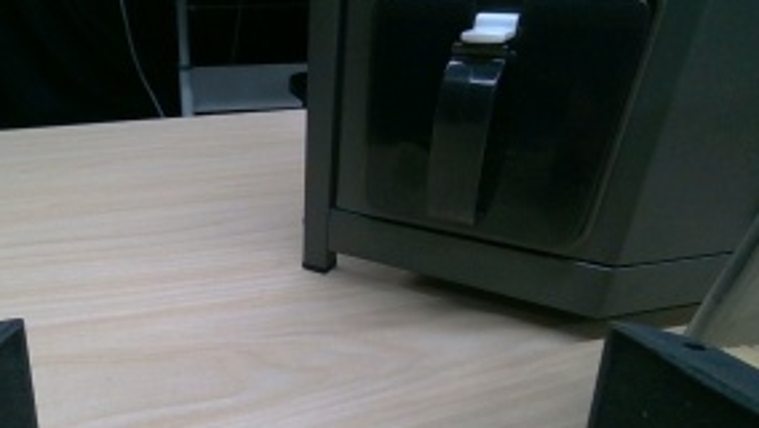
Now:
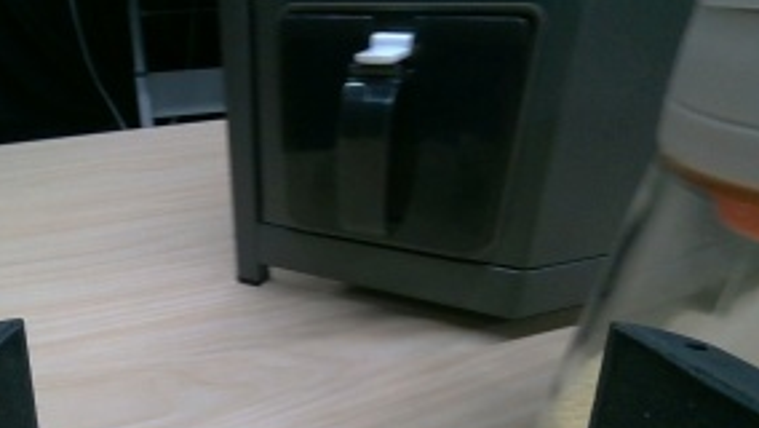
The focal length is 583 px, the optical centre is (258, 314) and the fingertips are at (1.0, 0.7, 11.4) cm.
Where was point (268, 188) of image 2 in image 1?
[344, 174]
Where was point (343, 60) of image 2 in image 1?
[449, 38]
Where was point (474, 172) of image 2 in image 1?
[572, 163]
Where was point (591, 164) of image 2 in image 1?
[699, 158]
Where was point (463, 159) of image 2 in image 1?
[562, 148]
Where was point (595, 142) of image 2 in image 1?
[706, 134]
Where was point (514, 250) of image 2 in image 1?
[605, 246]
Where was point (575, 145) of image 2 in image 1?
[684, 137]
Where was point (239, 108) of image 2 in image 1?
[321, 90]
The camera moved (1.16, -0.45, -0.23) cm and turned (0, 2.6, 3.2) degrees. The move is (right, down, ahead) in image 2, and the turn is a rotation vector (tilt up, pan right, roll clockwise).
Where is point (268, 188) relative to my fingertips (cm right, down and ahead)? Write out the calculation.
Match in image 1: (344, 174)
Lens distortion: small
Without the rotation = (344, 174) rotated by (0, -2.6, -3.2) degrees = (309, 171)
Shift in x = 309 - 268 = 41 px
Pixels from centre = 309 - 258 = 51 px
Depth = (focal length * move right - pixels from centre * move ahead) / shift = (583 * 1.16 - 51 * (-0.23)) / 41 = (676.28 - (-11.73)) / 41 = 688.01 / 41 = 16.8 cm
Right of the camera = (x - centre x) * depth / focal length = (268 - 258) * 16.8 / 583 = 0.3 cm
Down from the camera = (y - centre y) * depth / focal length = (188 - 314) * 16.8 / 583 = -3.6 cm
From the fingertips = (right, down, depth) - fingertips = (0.3, -3.6, 16.8) - (1.0, 0.7, 11.4) = (-0.7, -4.3, 5.4) cm
Between the fingers? no
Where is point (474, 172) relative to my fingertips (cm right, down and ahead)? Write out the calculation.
Match in image 1: (572, 163)
Lens distortion: small
Without the rotation = (572, 163) rotated by (0, -2.6, -3.2) degrees = (530, 150)
Shift in x = 530 - 474 = 56 px
Pixels from centre = 530 - 258 = 272 px
Depth = (focal length * move right - pixels from centre * move ahead) / shift = (583 * 1.16 - 272 * (-0.23)) / 56 = (676.28 - (-62.56)) / 56 = 738.84 / 56 = 13.2 cm
Right of the camera = (x - centre x) * depth / focal length = (474 - 258) * 13.2 / 583 = 4.9 cm
Down from the camera = (y - centre y) * depth / focal length = (172 - 314) * 13.2 / 583 = -3.2 cm
From the fingertips = (right, down, depth) - fingertips = (4.9, -3.2, 13.2) - (1.0, 0.7, 11.4) = (3.9, -3.9, 1.8) cm
Between the fingers? no
